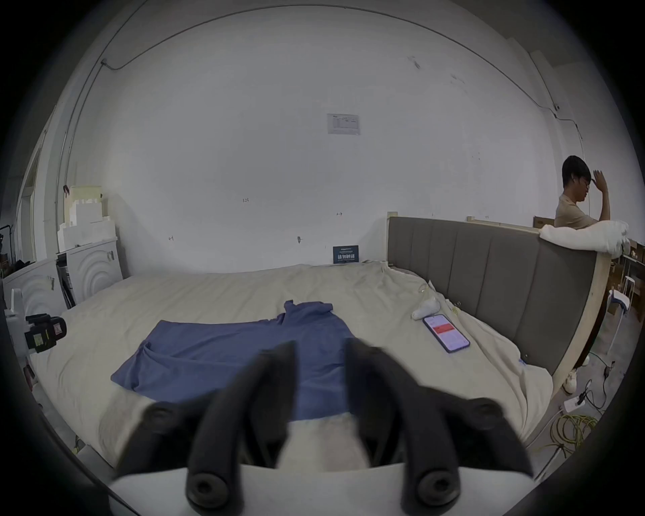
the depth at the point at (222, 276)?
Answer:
It's 41.7 inches away.
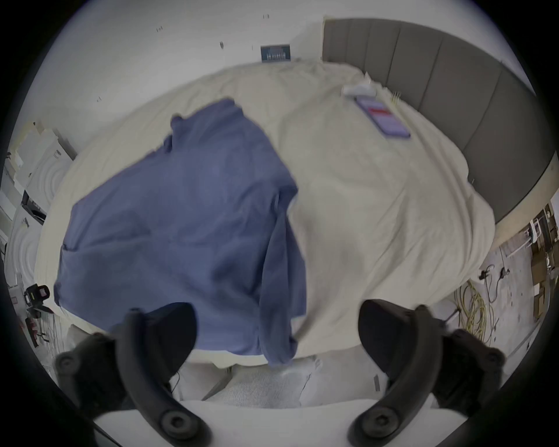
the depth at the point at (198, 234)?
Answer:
It's 8.7 inches away.
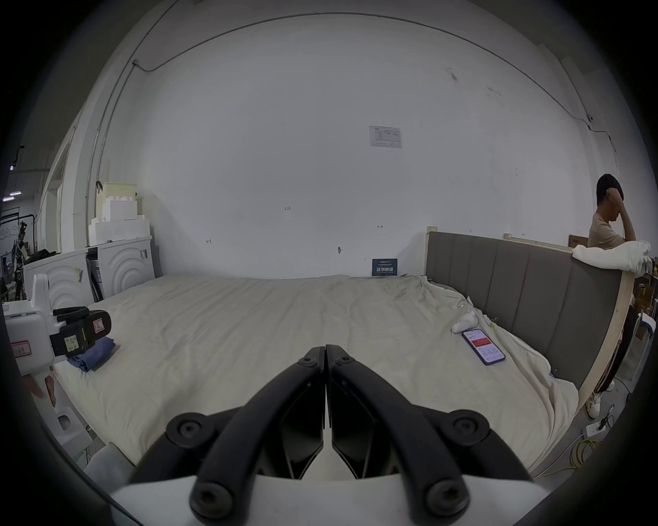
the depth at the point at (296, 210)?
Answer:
It's 48.7 inches away.
